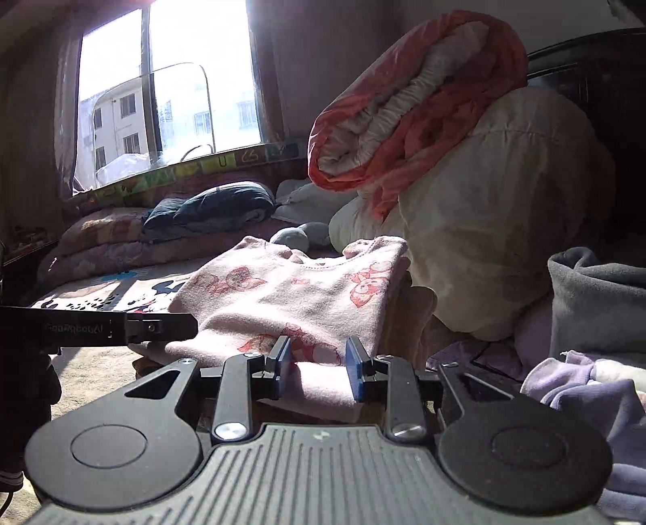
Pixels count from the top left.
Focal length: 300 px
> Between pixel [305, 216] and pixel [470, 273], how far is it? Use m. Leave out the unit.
0.791
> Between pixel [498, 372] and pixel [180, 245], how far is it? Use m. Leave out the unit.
1.123
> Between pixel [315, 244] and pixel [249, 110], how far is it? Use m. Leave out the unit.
1.102
